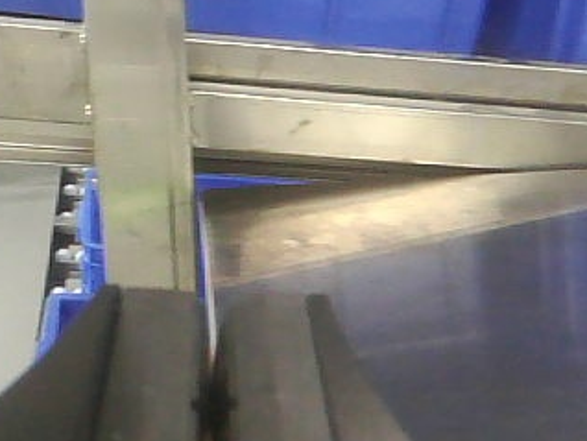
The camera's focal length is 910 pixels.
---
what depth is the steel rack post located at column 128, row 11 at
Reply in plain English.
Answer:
It's about 55.2 cm away.
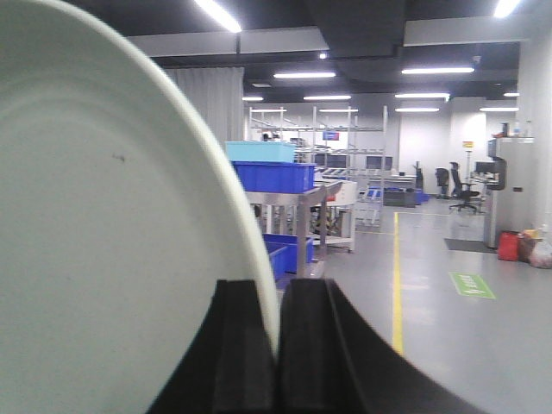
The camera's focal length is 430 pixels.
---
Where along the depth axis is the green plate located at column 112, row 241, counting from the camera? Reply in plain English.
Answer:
15.6 cm, roughly.
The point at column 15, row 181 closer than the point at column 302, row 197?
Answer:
Yes
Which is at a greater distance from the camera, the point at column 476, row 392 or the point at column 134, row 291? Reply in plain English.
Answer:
The point at column 476, row 392 is deeper.
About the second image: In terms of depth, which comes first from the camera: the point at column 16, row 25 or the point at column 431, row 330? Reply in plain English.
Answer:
Should be the point at column 16, row 25.
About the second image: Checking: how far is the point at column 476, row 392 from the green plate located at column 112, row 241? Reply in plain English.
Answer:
I'd say 204.6 cm.
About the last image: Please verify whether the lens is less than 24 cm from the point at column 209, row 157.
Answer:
Yes
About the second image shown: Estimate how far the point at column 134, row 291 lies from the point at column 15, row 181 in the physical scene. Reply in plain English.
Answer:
That's roughly 6.6 cm.
